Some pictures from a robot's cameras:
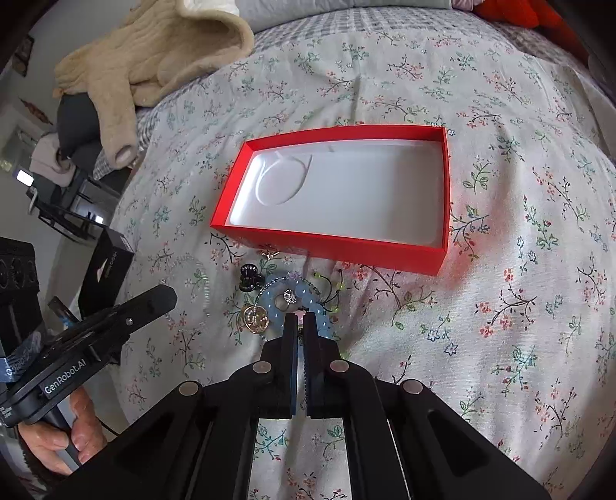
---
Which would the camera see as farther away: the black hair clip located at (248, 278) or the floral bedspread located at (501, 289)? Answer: black hair clip
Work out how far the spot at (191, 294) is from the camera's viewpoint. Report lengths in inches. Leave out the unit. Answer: 9.7
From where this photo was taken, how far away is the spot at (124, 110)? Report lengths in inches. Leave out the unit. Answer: 22.2
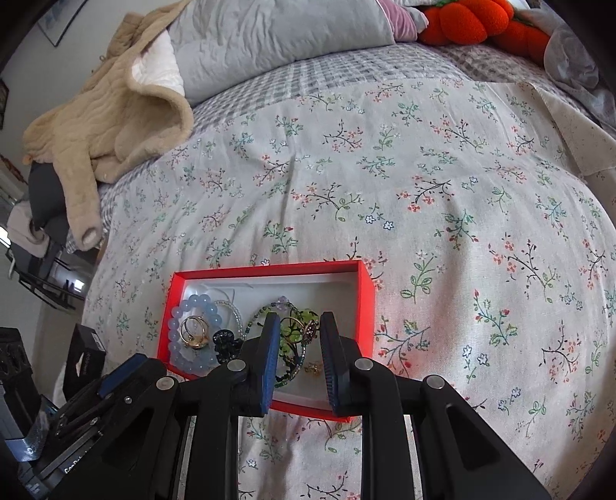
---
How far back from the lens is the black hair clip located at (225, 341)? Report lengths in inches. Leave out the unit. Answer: 6.6
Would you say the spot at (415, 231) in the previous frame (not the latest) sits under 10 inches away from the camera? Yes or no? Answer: Yes.
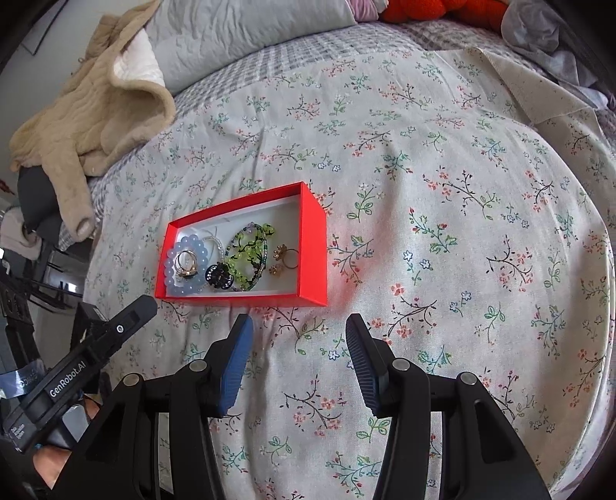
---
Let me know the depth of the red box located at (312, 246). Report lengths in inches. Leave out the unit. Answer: 7.2
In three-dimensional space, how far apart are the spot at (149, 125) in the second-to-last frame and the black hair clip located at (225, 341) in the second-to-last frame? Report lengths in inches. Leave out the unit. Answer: 29.0
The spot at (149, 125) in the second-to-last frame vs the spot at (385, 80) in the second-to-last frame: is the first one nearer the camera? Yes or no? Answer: No.
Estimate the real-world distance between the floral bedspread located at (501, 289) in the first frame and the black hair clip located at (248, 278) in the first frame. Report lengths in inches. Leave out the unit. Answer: 8.3
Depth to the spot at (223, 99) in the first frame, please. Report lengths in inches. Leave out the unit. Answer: 15.3
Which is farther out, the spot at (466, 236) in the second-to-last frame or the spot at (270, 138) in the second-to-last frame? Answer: spot at (270, 138) in the second-to-last frame
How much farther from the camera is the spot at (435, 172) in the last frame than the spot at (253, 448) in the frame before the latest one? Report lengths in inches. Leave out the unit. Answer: 1.7
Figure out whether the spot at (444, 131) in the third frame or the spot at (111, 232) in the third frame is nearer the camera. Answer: spot at (444, 131) in the third frame
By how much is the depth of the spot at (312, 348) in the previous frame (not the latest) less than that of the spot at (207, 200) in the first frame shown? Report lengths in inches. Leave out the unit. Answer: 5.5
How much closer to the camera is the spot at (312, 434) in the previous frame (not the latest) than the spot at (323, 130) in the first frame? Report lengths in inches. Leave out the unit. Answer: 0.9
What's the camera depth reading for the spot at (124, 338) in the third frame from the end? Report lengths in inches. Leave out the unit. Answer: 4.4
